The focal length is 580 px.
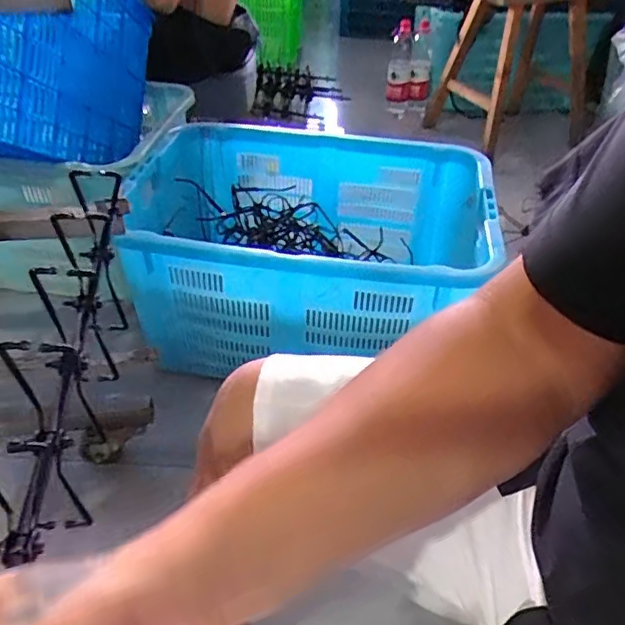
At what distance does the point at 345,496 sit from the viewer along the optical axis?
0.273m

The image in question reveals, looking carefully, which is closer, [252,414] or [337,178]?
[252,414]

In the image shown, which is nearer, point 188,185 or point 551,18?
point 188,185

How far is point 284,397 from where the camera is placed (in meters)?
0.552

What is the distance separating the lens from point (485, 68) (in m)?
1.907

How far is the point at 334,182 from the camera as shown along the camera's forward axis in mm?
1252

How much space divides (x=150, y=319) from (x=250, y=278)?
274mm

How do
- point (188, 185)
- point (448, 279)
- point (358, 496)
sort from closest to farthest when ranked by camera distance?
point (358, 496)
point (448, 279)
point (188, 185)

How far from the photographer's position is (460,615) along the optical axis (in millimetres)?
487

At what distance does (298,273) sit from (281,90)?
1407 millimetres

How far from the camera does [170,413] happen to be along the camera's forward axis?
41.64 inches

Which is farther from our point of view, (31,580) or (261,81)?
(261,81)

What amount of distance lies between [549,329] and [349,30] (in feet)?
8.502

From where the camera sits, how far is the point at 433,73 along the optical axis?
2.087 metres

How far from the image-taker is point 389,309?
908 millimetres

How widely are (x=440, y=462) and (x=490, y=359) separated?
0.197ft

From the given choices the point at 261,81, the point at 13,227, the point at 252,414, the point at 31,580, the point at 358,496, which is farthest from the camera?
the point at 261,81

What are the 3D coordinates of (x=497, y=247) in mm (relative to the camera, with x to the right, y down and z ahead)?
(291, -102, 907)

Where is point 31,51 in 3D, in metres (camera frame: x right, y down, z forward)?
(-0.435, -0.404, 0.891)

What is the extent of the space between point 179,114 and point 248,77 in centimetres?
39.8

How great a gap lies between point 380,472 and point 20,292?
1.178 meters

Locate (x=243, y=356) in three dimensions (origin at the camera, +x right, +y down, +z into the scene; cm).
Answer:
(-12.4, 7.9, 103.6)

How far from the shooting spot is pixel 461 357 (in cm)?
30.0
